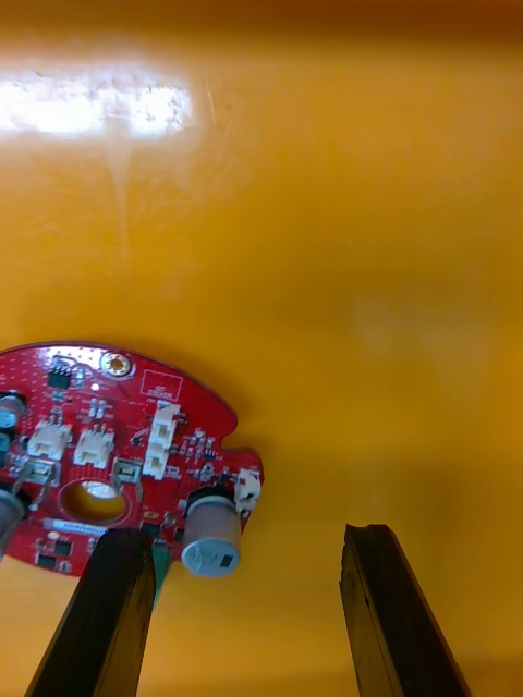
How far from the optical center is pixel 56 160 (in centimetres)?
10.2

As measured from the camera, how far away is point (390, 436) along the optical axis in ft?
0.44

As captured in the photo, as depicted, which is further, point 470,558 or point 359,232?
point 470,558

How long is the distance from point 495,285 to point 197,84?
0.314 ft

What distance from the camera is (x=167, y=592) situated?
0.15m

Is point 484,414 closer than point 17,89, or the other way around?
point 17,89

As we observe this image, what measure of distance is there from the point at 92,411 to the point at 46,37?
87mm

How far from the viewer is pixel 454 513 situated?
148mm

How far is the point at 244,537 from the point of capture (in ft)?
0.48

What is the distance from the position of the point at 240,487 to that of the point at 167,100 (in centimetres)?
10.2

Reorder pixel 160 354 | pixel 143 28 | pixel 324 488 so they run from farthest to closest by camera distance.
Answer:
pixel 324 488
pixel 160 354
pixel 143 28

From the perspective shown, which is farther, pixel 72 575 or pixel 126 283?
pixel 72 575

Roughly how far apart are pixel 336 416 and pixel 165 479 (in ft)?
0.18

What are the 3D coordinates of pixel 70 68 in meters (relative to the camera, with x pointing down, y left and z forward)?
(-0.061, 0.041, 0.095)

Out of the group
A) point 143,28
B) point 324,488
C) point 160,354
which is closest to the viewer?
point 143,28

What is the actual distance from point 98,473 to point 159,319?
47mm

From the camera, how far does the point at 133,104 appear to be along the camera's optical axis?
0.324 feet

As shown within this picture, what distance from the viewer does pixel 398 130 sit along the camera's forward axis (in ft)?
0.34

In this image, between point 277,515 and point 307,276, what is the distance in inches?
3.19

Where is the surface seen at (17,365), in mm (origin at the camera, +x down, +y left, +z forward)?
(7, 58, 105)

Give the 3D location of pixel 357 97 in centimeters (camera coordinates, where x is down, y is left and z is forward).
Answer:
(-5.8, -2.6, 10.2)

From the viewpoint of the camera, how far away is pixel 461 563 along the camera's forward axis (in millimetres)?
157

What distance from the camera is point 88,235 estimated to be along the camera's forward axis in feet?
0.35
